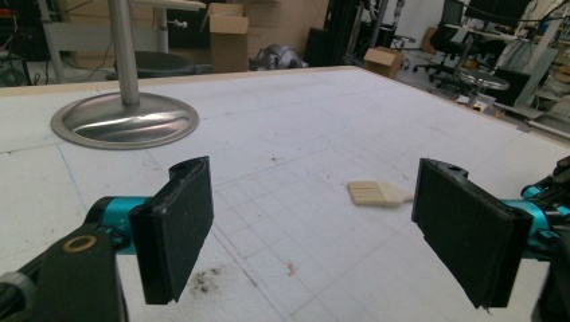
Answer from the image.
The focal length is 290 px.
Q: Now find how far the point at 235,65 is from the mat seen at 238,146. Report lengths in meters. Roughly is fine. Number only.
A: 2.26
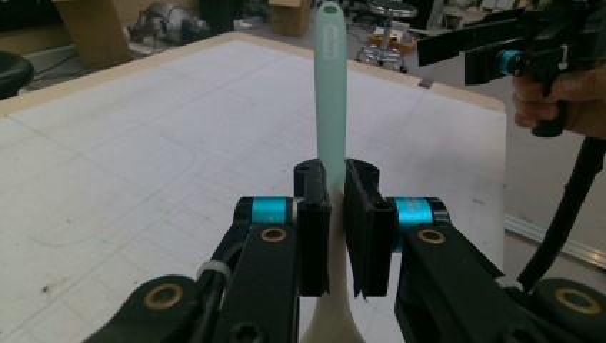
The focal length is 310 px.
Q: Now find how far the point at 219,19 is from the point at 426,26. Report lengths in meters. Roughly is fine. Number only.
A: 2.08
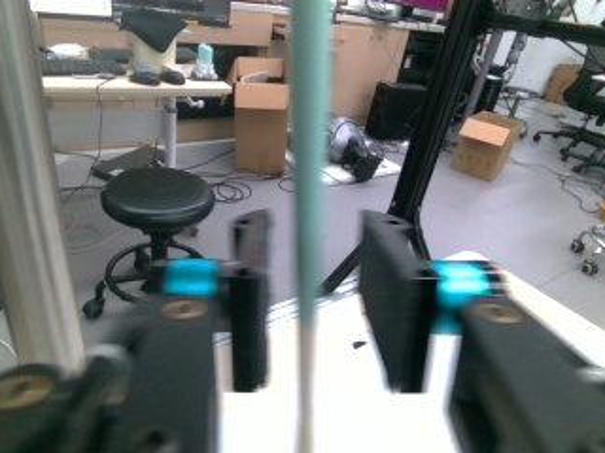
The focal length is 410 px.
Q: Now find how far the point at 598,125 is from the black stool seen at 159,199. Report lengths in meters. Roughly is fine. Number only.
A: 4.27
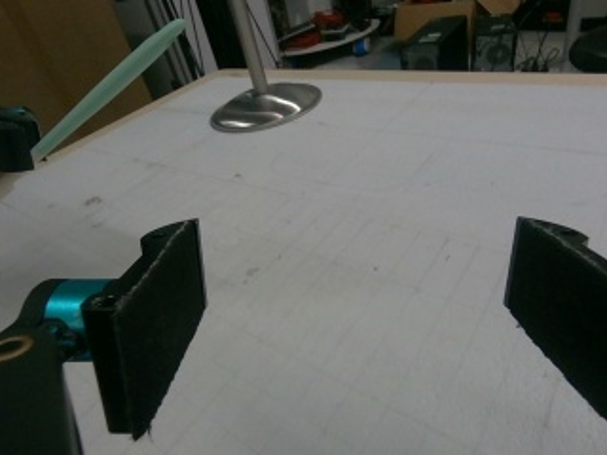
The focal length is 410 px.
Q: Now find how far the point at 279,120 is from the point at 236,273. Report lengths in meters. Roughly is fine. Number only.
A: 0.25
